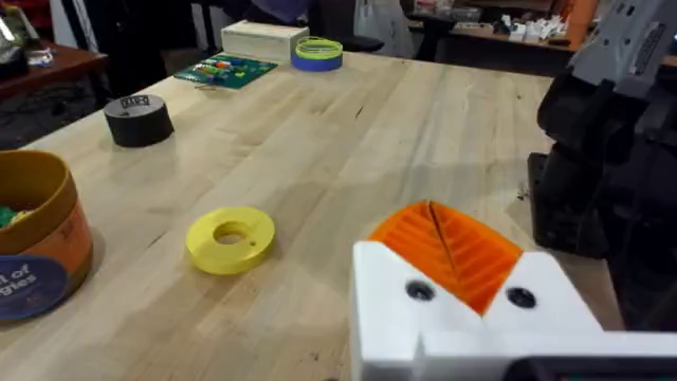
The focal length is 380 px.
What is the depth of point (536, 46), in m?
1.66
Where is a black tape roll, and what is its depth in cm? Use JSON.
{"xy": [138, 114], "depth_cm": 56.1}
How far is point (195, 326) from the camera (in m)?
0.33
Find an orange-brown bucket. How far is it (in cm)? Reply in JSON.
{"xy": [46, 241], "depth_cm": 30.7}
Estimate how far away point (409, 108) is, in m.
0.71
